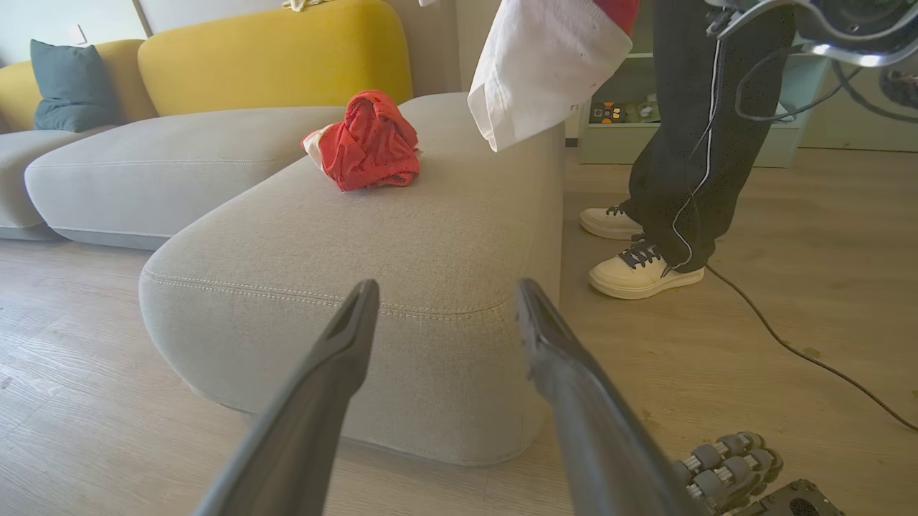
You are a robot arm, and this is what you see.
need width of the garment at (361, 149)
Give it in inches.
4.9 inches
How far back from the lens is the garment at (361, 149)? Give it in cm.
47.3 centimetres
